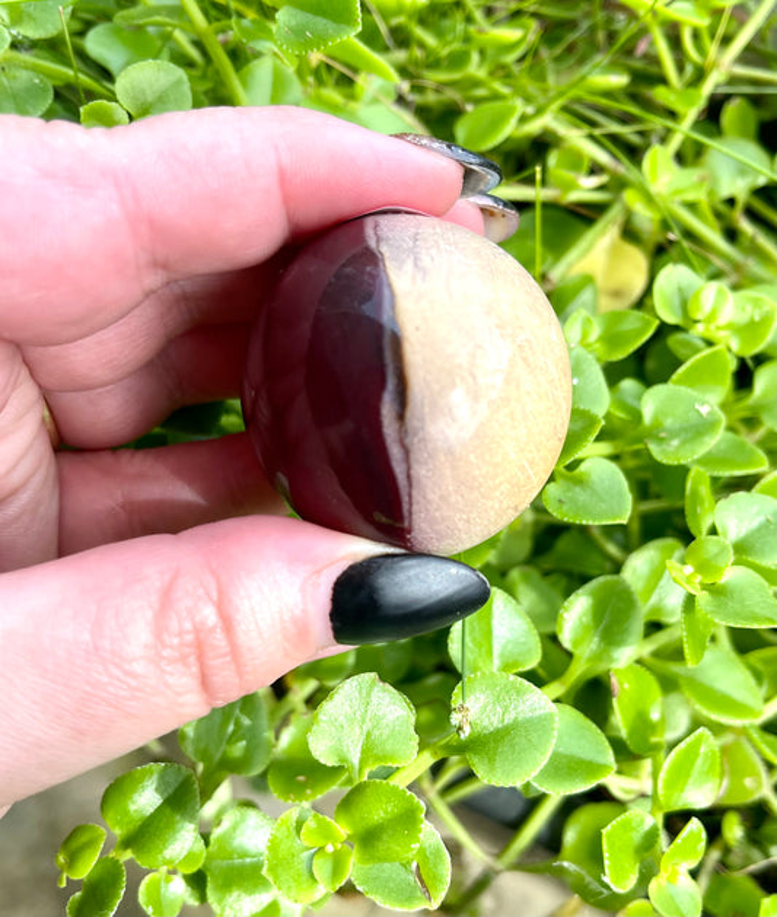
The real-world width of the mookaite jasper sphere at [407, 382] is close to 4.3 cm.
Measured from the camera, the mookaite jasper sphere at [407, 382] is 16.5 cm away.
